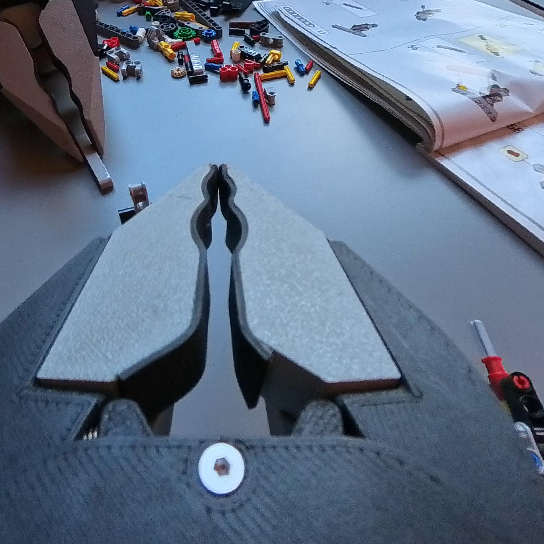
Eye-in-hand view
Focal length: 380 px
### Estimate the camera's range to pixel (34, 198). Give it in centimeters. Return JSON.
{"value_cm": 21.7}

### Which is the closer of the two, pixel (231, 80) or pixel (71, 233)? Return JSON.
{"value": "pixel (71, 233)"}

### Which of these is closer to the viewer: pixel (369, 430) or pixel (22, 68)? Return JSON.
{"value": "pixel (369, 430)"}

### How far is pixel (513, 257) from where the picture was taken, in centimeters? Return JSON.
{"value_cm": 23.1}

